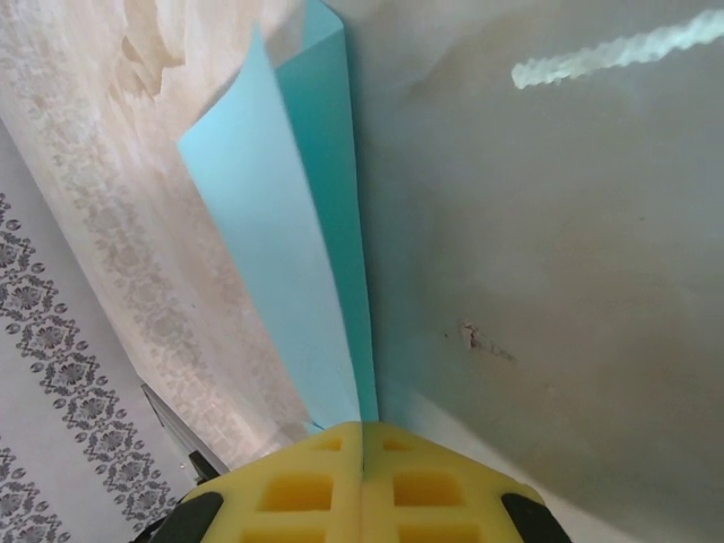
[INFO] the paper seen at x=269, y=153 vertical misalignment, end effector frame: up 53 mm
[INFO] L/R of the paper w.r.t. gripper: left
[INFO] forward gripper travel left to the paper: 38 mm
